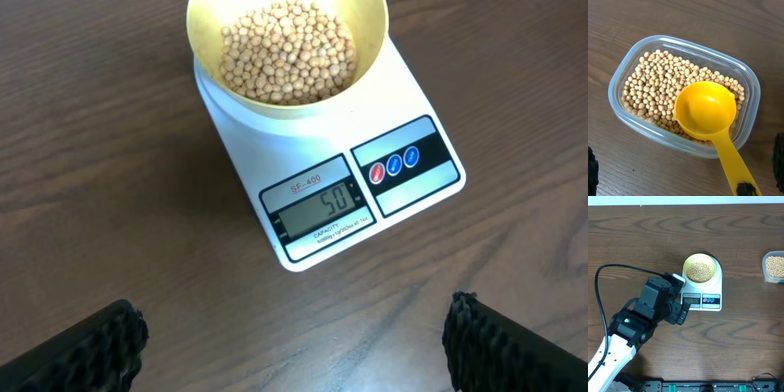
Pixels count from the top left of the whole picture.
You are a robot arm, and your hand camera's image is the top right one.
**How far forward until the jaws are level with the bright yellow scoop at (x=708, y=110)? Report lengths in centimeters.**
approx. 11.5 cm

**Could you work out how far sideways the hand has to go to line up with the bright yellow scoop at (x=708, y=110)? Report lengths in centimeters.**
3.6 cm right

